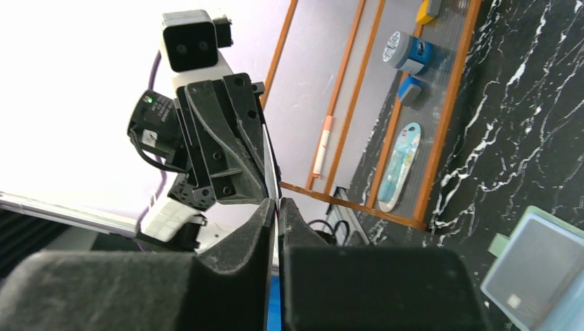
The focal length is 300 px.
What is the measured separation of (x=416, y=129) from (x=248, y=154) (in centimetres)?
40.5

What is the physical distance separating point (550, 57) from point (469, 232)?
218 millimetres

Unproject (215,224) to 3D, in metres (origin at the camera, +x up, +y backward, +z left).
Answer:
(-0.109, -0.586, 0.152)

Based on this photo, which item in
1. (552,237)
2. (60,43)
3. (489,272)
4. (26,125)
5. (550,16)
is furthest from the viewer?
(26,125)

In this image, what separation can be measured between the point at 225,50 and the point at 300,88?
8.15 inches

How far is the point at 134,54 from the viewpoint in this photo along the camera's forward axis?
2.320 ft

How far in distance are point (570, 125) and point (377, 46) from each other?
20.54 inches

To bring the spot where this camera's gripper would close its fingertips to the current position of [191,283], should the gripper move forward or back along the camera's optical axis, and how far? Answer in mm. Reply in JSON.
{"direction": "back", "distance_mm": 115}

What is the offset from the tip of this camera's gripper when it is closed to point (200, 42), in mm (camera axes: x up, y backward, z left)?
(122, -96, 68)

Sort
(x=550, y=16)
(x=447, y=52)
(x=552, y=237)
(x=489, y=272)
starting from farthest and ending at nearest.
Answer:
(x=447, y=52) → (x=550, y=16) → (x=489, y=272) → (x=552, y=237)

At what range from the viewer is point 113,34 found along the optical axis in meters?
0.692

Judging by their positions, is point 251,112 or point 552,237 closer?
point 251,112

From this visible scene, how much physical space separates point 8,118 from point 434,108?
962 millimetres

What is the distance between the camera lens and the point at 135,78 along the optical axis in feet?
2.367

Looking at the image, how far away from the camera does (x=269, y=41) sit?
0.728 metres

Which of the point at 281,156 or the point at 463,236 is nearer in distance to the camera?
the point at 463,236

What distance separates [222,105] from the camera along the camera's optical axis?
0.781 feet

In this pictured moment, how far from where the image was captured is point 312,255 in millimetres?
33

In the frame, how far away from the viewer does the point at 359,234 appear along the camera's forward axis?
663 millimetres

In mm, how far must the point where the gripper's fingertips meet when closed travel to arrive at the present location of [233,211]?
742

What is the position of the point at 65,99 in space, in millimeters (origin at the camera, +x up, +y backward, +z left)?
(169, -722, 555)

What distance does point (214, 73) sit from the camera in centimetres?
26.0

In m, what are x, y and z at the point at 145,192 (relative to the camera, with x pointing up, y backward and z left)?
(-0.065, -0.805, 0.398)

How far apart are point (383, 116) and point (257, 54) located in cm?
34.5

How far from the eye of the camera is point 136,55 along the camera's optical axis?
2.323 feet

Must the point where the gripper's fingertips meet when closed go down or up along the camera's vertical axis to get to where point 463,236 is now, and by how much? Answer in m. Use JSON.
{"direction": "down", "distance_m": 0.069}

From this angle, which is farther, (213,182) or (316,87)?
(316,87)
